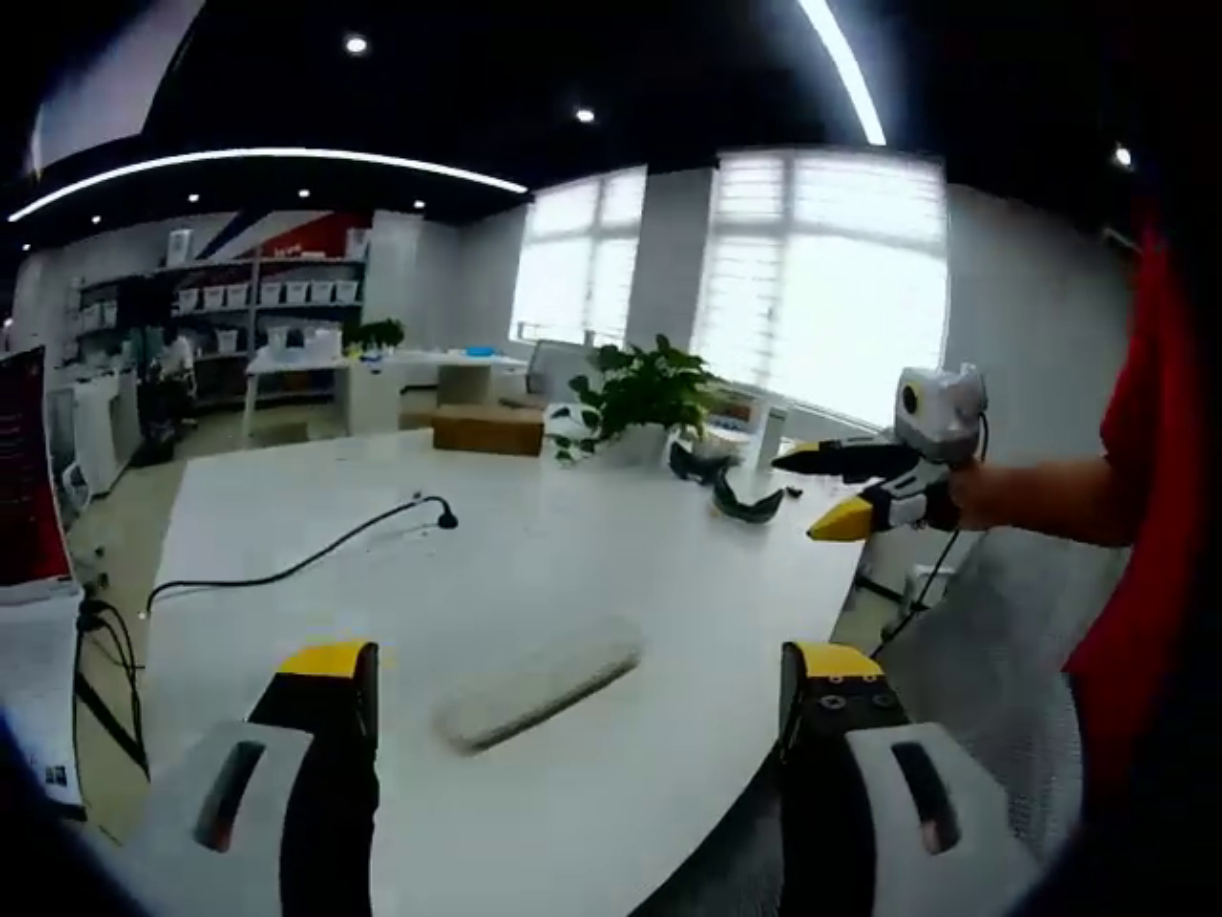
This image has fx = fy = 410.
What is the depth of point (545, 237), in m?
4.180
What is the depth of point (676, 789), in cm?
27.0
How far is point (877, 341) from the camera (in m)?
1.968
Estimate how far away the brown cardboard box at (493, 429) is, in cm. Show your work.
Actual size ≈ 30.0 cm
Opposite edges: (434, 429), (543, 429)
Size in pixels = 543 − 434 = 109 px
Distance = focal length × actual size ÷ size in pixels = 410 × 30.0 ÷ 109 = 112.8 cm
